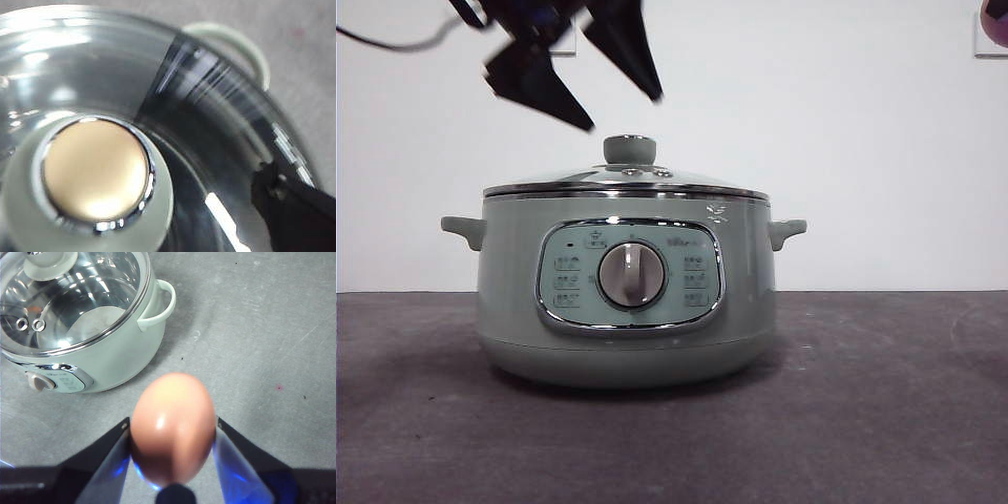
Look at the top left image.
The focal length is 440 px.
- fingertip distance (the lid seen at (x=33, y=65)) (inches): 6
